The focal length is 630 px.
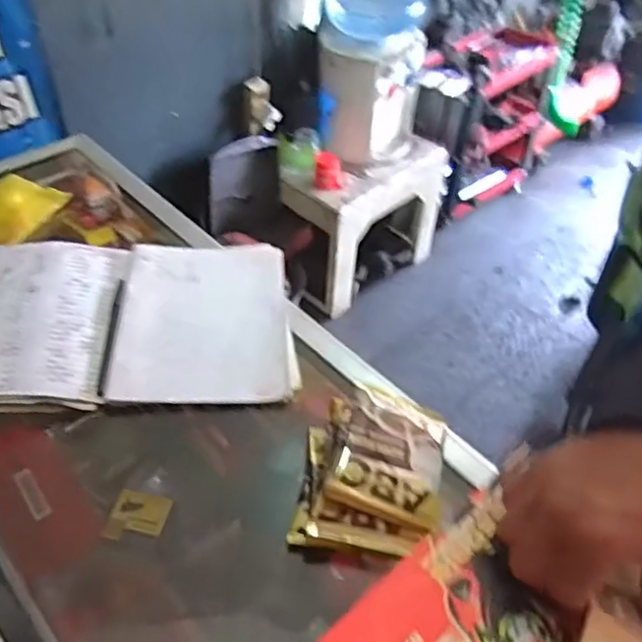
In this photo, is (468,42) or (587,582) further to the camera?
(468,42)

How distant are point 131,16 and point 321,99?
1.872 ft

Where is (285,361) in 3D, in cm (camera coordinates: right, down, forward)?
(-3.3, 3.8, 58.2)

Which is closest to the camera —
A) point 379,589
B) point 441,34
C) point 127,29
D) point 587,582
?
point 587,582

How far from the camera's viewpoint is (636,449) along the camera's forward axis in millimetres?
331

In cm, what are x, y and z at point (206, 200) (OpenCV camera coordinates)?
(-31.6, -32.9, 175.5)

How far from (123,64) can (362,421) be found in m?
1.292

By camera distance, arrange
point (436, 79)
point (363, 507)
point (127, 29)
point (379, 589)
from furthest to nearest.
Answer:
1. point (436, 79)
2. point (127, 29)
3. point (363, 507)
4. point (379, 589)

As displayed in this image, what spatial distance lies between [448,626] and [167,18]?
150.5 cm

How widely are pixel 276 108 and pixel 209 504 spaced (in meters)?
1.202

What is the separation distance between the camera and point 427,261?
221.2 cm

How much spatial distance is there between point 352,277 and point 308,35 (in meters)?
0.689

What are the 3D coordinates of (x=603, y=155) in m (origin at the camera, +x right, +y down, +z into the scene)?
(1.144, -0.664, 2.665)

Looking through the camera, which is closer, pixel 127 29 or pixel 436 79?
pixel 127 29

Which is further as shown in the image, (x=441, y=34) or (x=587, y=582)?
(x=441, y=34)

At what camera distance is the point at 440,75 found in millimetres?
2015

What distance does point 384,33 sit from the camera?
175.3cm

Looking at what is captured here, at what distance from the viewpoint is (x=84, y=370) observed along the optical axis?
0.551m

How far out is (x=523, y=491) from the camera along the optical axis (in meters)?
0.370

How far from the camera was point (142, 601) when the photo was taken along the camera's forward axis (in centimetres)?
86.9

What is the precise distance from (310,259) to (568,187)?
125.7 cm

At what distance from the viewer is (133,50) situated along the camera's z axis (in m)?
1.484

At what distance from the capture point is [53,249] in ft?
2.128
